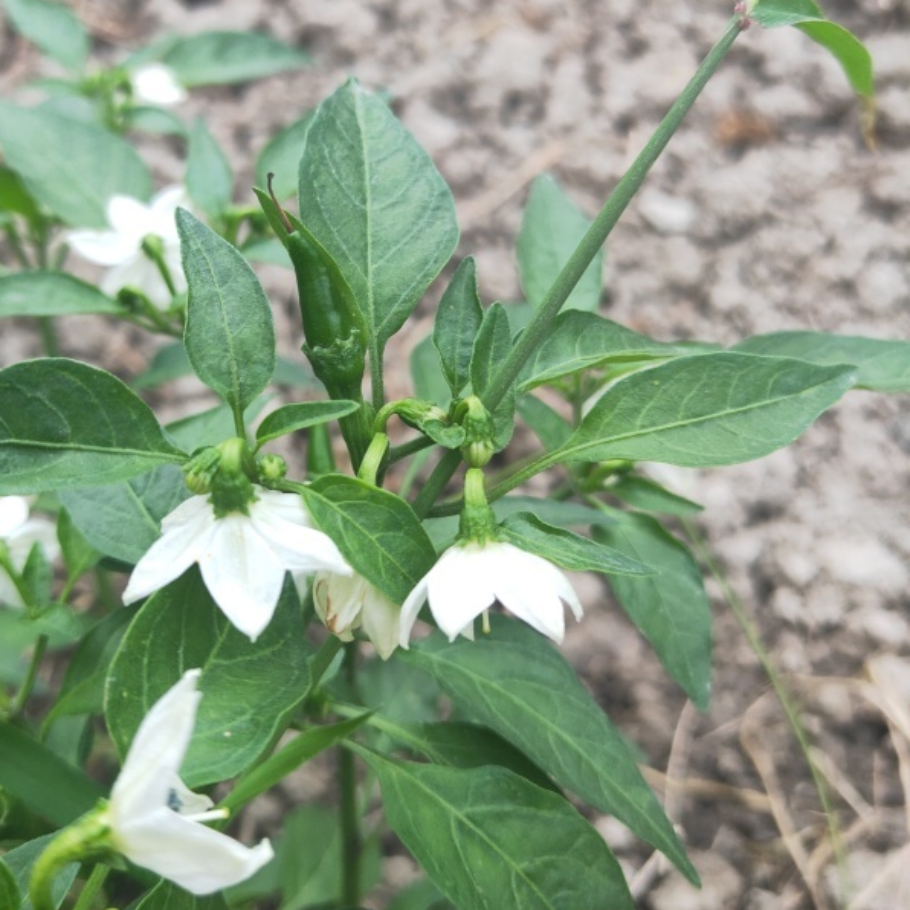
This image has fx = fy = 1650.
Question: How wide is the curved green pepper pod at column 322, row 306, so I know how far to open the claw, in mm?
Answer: Around 8 mm across.

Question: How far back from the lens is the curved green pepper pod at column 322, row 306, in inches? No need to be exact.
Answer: It's roughly 10 in from the lens.

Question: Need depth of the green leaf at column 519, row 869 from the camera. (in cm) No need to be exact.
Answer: About 27 cm from the camera.

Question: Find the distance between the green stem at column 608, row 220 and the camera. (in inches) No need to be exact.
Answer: Depth: 9 in.

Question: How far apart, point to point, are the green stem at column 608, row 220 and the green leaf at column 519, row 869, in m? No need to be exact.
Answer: I'd say 0.11 m.

